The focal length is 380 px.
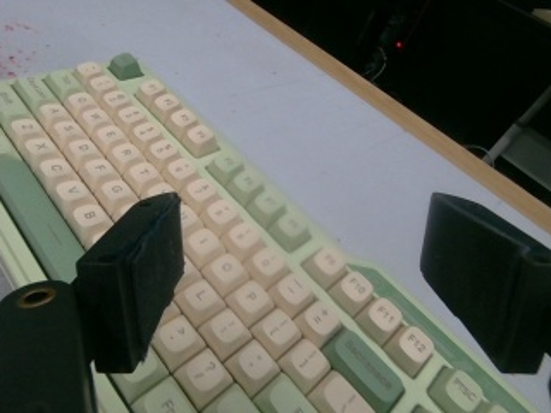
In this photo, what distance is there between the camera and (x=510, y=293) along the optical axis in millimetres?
70

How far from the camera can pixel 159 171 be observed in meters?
0.22

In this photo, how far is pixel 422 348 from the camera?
174 millimetres

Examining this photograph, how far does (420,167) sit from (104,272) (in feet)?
1.15

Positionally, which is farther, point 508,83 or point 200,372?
point 508,83

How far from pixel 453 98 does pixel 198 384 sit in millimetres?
1729

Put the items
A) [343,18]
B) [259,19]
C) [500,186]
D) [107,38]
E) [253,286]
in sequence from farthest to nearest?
[343,18] → [259,19] → [500,186] → [107,38] → [253,286]

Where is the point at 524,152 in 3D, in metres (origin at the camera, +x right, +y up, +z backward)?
(0.953, 0.208, -1.430)

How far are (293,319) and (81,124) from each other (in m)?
0.17

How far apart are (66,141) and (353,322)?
187 millimetres

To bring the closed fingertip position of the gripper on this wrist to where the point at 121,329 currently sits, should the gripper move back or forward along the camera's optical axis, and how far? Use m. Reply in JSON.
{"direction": "back", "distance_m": 0.045}

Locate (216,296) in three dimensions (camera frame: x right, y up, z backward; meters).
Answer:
(-0.027, -0.041, -0.172)

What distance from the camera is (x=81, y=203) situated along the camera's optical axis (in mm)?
188

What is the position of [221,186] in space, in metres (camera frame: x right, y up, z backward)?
(-0.032, 0.012, -0.225)

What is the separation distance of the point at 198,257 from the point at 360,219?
0.15 meters

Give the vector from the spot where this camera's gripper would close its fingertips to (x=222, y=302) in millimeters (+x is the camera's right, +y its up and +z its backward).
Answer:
(-32, -38, -61)

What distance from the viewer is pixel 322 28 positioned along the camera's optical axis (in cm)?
180.3

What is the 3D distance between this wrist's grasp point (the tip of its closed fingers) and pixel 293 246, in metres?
0.09

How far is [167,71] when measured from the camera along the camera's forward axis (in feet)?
1.16

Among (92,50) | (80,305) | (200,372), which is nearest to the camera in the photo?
(80,305)

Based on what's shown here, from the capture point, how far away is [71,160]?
20.8cm

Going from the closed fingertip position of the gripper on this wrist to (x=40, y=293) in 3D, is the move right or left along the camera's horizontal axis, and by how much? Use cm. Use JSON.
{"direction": "left", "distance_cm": 5.0}

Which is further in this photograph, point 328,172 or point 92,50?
point 92,50

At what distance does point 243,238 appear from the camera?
0.20 metres

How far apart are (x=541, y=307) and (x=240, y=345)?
0.393 feet

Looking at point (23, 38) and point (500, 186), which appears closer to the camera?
point (23, 38)

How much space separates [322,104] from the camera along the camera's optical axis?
400 mm
